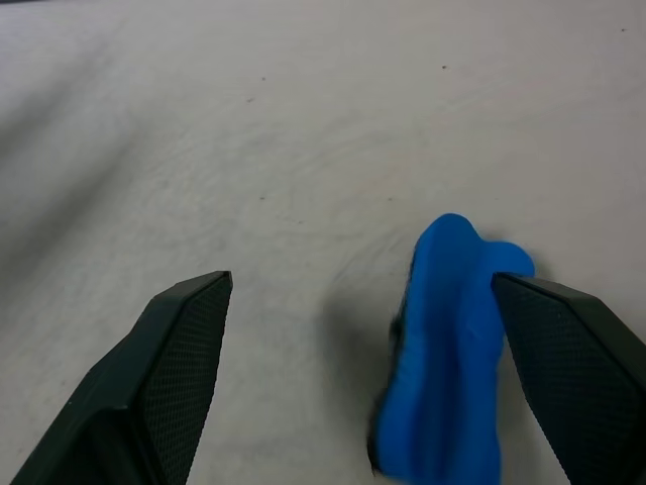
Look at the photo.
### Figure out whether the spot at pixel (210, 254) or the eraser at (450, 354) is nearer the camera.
The eraser at (450, 354)

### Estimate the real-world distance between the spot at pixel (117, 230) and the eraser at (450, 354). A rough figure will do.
~14 cm

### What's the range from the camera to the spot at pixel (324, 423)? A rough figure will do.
~11 cm

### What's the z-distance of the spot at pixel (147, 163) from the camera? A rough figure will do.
~18 cm

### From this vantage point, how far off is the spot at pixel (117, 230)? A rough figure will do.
~17 cm

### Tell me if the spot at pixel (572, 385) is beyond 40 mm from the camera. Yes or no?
Yes

